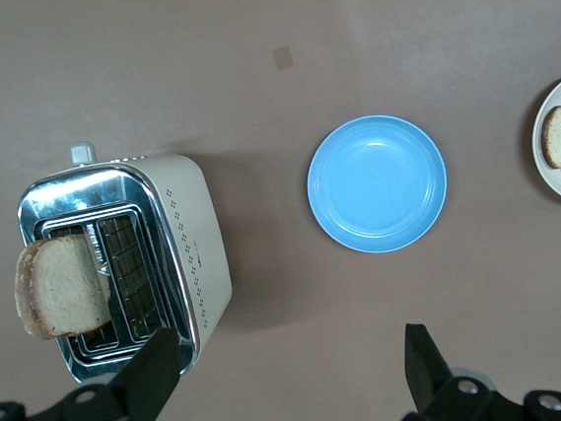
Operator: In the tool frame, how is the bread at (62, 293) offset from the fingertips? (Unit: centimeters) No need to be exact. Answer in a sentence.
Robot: The hand-frame displacement from the fingertips to the bread at (62, 293) is 24 cm to the left, 6 cm down and 21 cm forward.
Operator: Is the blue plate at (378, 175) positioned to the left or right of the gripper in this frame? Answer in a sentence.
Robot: To bring the tool in line with the blue plate at (378, 175), nudge it right.
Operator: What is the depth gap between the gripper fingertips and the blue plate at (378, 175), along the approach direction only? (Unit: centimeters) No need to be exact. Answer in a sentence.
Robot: The along-axis distance from the fingertips to the blue plate at (378, 175) works out to 40 cm.
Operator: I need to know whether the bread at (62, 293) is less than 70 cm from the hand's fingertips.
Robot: yes
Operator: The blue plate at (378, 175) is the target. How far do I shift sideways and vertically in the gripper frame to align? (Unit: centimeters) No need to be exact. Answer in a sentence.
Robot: Aligning the claw with the blue plate at (378, 175) in the tool frame takes 10 cm to the right and 5 cm up.
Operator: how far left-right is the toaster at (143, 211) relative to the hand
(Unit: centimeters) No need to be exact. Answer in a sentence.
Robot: The arm's lateral step to align the jaws with the toaster at (143, 211) is 17 cm to the left.
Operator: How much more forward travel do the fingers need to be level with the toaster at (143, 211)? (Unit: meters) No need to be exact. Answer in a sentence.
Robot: The forward distance from the fingertips along the gripper's axis to the toaster at (143, 211) is 0.23 m.
